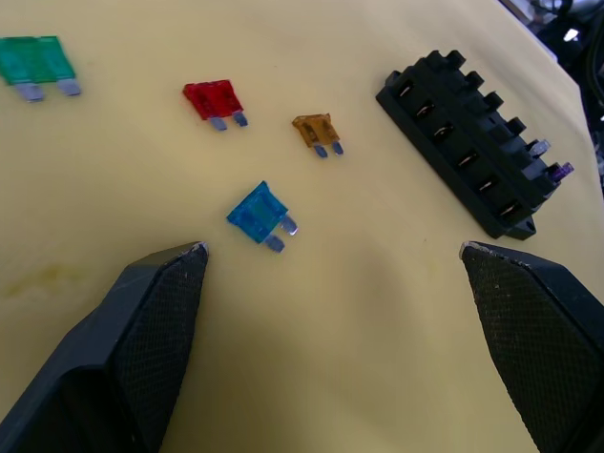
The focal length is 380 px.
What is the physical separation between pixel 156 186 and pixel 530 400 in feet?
0.332

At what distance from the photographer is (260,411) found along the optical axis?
0.089 metres

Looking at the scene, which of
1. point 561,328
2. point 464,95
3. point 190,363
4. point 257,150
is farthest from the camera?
point 464,95

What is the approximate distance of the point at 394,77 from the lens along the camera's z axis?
0.211 metres

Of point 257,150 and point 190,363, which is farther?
point 257,150

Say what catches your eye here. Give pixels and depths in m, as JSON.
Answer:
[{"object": "red fuse", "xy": [212, 97], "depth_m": 0.129}, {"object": "green fuse", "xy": [31, 60], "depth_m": 0.102}, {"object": "teal fuse", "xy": [258, 212], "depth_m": 0.115}, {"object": "orange fuse", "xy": [314, 130], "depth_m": 0.153}]

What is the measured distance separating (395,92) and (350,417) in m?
0.165

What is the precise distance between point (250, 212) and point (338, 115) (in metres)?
0.085

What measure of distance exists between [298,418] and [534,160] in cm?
17.4

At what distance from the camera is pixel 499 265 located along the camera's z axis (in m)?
0.084

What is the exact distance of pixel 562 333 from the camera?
6.3cm

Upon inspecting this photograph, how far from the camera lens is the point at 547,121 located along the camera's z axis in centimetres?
34.8

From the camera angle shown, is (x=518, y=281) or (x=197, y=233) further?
(x=197, y=233)

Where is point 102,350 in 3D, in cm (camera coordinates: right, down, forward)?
(-3.0, 1.9, 5.6)

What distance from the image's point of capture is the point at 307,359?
10.2 cm

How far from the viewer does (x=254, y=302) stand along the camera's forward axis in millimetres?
103

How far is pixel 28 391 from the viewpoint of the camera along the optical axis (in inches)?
2.09

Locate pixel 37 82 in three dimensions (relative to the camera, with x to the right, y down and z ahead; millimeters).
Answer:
(-73, -40, 102)
